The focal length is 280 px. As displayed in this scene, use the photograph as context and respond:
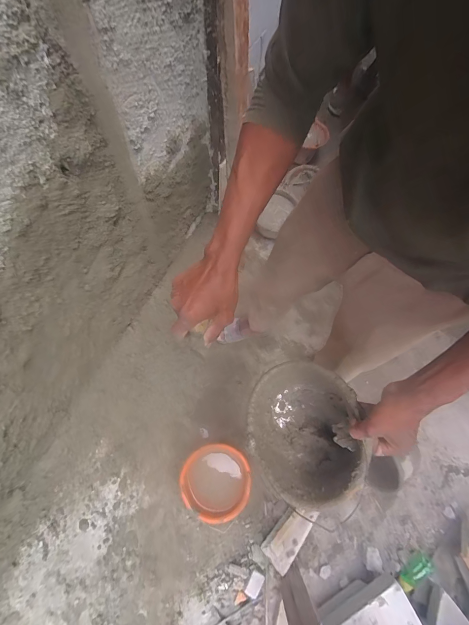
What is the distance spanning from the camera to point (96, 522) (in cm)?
112.0

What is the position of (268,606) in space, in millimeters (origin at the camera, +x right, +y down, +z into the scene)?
(128, 1098, 1057)

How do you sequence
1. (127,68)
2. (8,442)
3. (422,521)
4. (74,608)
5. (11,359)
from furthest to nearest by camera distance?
(422,521) > (74,608) > (8,442) > (11,359) > (127,68)

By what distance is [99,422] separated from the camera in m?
1.223

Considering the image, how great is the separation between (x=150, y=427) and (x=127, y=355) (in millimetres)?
337

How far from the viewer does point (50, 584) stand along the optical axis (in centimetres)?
106.5

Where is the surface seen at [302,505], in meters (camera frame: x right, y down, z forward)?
(0.118, 0.335, 0.491)

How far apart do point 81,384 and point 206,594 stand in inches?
36.90

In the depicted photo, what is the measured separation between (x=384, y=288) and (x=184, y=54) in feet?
2.823

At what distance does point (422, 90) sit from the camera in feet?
0.762

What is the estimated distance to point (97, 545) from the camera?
3.614 ft

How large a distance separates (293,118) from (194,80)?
78.6 cm

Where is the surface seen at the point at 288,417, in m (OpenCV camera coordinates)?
(0.122, 0.237, 0.638)

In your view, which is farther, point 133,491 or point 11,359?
point 133,491

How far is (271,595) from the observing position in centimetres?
107.7

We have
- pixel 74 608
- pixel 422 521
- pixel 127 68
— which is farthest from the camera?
pixel 422 521

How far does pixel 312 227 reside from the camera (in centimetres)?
58.8

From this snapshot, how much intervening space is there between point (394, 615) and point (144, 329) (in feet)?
4.619

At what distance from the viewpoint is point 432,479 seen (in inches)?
47.63

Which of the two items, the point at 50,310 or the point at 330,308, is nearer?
the point at 50,310

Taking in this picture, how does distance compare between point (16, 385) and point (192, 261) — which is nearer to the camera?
point (16, 385)

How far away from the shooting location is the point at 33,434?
3.336 feet

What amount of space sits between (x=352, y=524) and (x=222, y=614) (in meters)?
0.599
